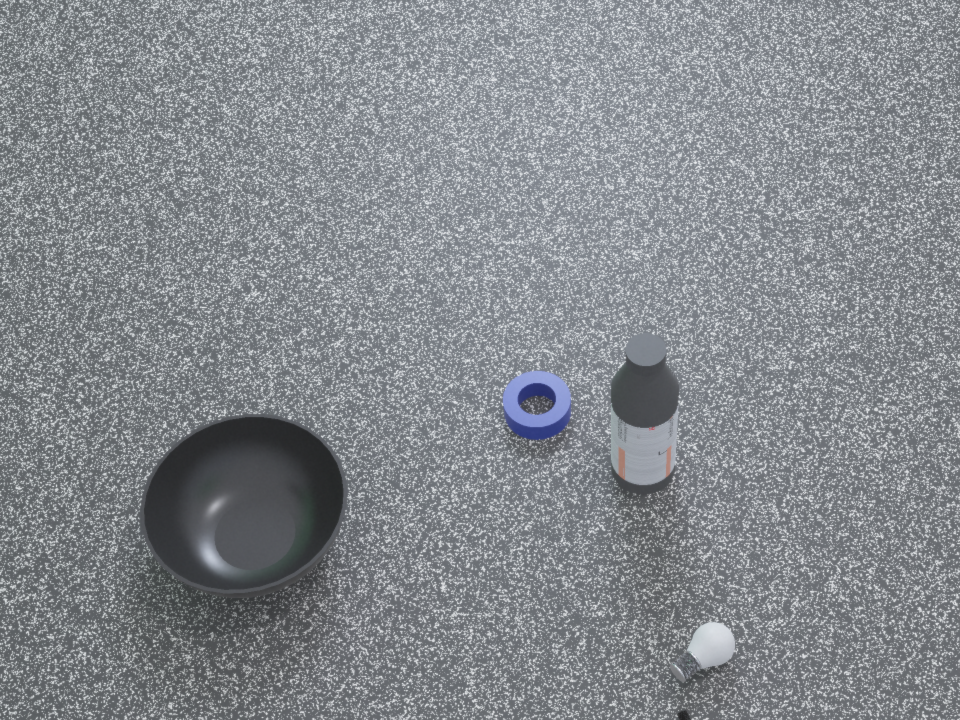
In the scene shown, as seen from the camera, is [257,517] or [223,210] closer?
[257,517]

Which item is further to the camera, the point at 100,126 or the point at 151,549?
the point at 100,126

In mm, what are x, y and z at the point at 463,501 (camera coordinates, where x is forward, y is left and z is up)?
(1425, 13, -114)

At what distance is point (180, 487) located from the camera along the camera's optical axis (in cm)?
141.6

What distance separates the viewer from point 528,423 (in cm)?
144.2

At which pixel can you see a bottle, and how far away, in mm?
(644, 417), 1327 mm

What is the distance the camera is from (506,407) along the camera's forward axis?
4.765 ft

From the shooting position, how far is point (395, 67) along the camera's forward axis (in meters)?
1.714

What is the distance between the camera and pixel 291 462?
1.431m

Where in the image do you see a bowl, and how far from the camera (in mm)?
(244, 505), 1431 mm

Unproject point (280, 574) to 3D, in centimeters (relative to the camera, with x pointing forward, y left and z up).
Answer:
(138.8, 15.7, -16.9)

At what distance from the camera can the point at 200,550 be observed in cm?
140.6

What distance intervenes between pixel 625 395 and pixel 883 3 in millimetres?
617

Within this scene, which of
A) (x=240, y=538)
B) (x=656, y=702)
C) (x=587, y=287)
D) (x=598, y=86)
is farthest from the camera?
(x=598, y=86)

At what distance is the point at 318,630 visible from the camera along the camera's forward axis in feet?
4.481

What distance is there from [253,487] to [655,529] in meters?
0.328

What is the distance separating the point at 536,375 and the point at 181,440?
296mm

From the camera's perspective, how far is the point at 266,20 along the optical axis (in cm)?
176.3

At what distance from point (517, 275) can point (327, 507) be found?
0.948ft
